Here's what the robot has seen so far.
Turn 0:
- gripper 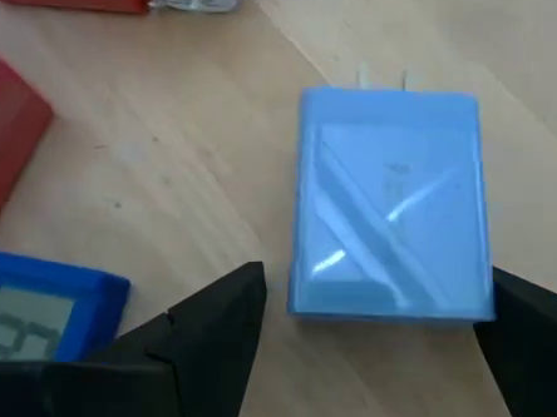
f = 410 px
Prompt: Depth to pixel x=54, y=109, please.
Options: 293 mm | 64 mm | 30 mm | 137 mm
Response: 137 mm

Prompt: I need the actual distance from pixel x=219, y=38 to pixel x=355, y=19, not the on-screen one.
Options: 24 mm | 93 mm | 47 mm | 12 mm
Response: 47 mm

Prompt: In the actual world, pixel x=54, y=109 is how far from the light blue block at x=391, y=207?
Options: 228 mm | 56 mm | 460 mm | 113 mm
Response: 113 mm

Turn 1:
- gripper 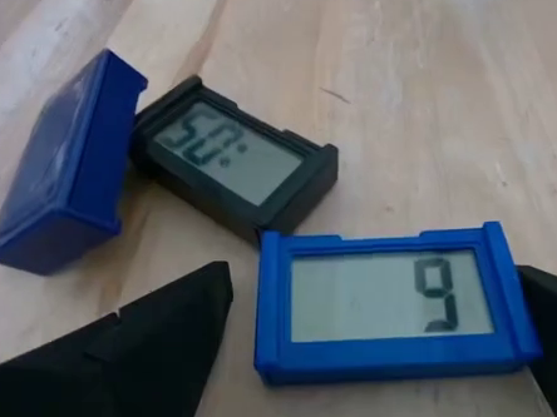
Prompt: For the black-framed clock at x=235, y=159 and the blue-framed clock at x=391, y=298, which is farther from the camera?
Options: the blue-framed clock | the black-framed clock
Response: the black-framed clock

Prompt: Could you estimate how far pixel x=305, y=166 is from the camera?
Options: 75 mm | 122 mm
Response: 122 mm

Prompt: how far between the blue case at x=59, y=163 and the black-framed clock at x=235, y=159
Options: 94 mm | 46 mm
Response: 46 mm

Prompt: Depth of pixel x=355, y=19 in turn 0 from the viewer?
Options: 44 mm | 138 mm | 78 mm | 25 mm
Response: 138 mm

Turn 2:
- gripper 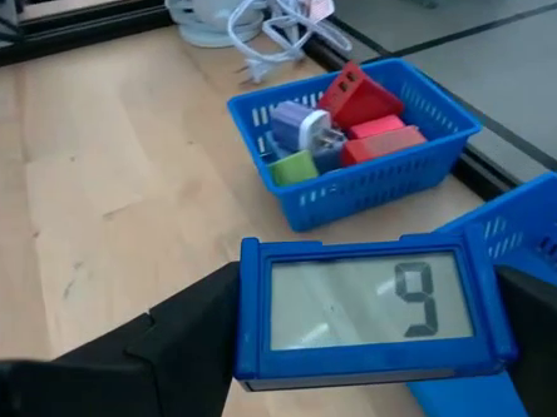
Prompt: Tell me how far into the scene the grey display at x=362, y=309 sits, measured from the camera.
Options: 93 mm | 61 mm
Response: 93 mm

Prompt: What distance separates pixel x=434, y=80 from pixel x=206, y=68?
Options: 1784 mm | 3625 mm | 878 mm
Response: 1784 mm

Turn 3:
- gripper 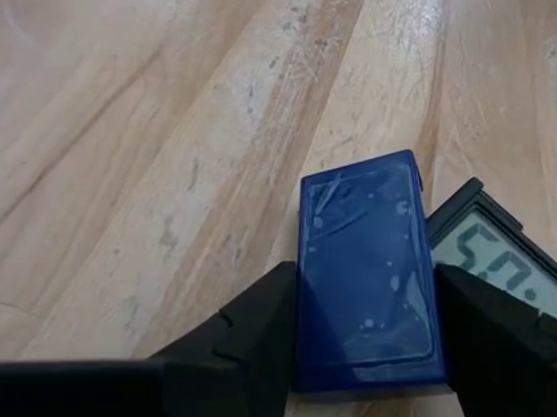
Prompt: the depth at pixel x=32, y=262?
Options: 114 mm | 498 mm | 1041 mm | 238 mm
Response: 114 mm

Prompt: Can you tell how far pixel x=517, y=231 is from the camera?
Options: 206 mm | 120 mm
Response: 120 mm

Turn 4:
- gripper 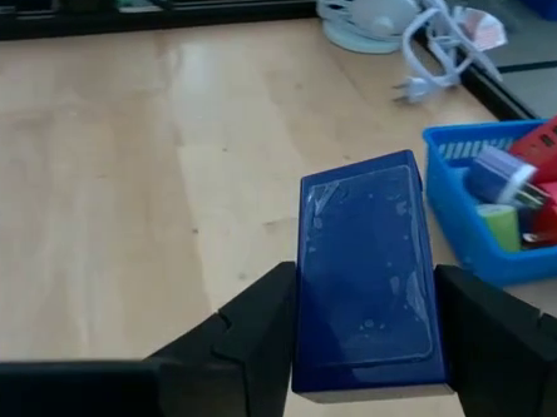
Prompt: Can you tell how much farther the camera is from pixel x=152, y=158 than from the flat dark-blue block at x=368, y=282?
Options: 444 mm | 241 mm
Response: 241 mm

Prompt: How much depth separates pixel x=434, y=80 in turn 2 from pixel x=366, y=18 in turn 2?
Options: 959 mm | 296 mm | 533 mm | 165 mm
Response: 533 mm

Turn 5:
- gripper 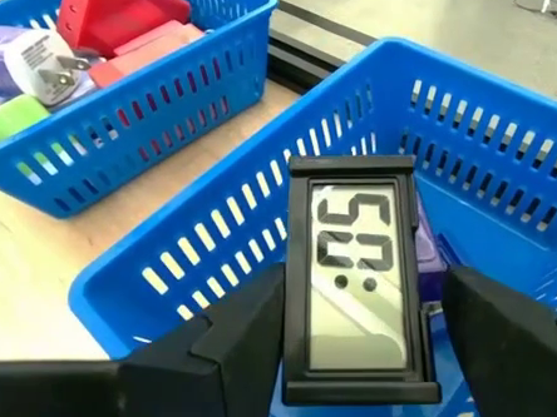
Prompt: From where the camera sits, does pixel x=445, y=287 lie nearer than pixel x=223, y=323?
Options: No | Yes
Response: No

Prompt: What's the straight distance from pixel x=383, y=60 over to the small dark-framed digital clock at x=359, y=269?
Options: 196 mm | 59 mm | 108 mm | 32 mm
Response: 108 mm

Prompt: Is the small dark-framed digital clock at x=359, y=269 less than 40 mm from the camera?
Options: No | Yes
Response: No

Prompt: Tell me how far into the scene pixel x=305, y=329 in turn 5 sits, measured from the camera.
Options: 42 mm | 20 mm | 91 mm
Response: 91 mm

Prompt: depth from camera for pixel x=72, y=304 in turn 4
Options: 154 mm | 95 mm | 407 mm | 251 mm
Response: 251 mm

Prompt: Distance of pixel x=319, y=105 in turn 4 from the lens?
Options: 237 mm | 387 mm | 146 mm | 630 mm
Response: 387 mm

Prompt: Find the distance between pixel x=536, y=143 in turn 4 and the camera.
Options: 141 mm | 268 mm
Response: 268 mm

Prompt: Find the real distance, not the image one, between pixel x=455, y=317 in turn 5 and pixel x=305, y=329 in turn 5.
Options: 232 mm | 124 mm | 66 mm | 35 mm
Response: 35 mm

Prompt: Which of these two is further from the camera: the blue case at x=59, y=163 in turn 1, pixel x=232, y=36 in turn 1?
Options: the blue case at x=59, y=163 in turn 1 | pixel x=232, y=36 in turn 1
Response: pixel x=232, y=36 in turn 1

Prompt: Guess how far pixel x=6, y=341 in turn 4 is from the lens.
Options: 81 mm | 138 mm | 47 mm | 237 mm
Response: 237 mm

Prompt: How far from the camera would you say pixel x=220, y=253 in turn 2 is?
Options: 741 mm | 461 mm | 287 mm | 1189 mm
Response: 287 mm

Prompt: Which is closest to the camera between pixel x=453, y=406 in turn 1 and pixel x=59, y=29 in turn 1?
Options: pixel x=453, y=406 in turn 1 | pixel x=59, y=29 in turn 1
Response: pixel x=453, y=406 in turn 1

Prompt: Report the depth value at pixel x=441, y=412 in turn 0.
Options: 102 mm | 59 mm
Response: 102 mm

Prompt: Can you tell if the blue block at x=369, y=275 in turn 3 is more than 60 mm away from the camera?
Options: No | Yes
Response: Yes

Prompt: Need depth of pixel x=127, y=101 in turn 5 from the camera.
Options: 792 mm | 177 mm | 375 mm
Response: 177 mm

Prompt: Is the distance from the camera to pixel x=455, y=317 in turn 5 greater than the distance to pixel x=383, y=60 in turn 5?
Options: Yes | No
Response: No

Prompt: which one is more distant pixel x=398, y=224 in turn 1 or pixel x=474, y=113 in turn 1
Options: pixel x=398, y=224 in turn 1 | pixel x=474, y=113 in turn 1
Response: pixel x=474, y=113 in turn 1

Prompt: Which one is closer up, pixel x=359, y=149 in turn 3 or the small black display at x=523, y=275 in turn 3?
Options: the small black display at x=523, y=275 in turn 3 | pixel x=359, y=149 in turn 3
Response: the small black display at x=523, y=275 in turn 3

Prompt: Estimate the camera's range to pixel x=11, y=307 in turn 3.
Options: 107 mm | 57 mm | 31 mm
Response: 107 mm

